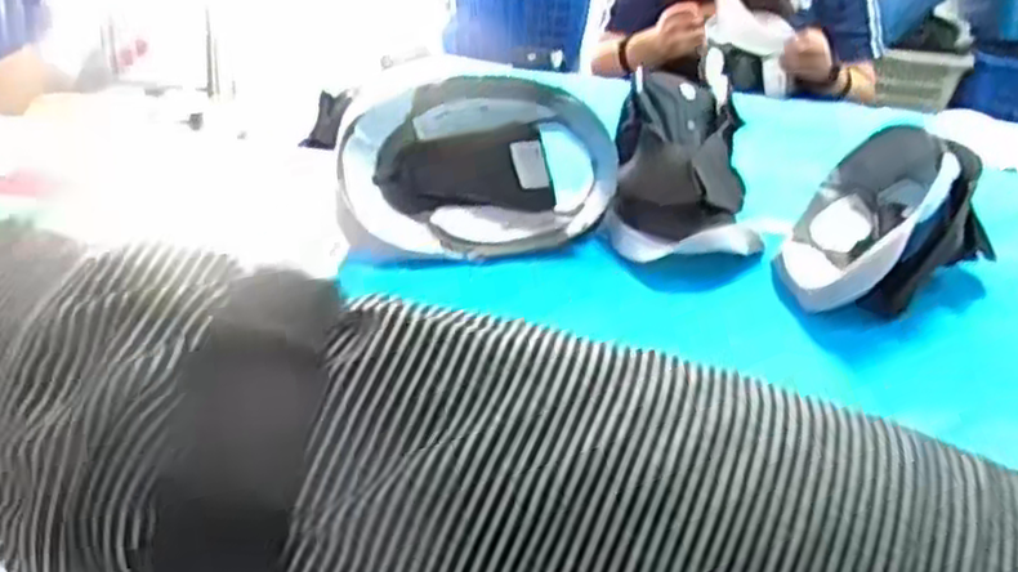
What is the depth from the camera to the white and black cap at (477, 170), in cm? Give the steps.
Opposite edges: (335, 158), (618, 158)
Actual size parallel to the image plane ≈ 27.1 cm
Size in the image = 618 - 335 = 283 px
Focal length ≈ 950 px
Distance = focal length × actual size / size in the image = 950 × 27.1 / 283 = 91.0 cm
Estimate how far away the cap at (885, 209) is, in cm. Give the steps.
Opposite edges: (777, 257), (996, 257)
Actual size parallel to the image plane ≈ 20.2 cm
Size in the image = 996 - 777 = 219 px
Distance = focal length × actual size / size in the image = 950 × 20.2 / 219 = 87.6 cm
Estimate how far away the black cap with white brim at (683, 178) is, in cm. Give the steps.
Opposite edges: (657, 70), (657, 260)
Actual size parallel to the image plane ≈ 18.8 cm
Size in the image = 260 - 70 = 190 px
Distance = focal length × actual size / size in the image = 950 × 18.8 / 190 = 94.0 cm
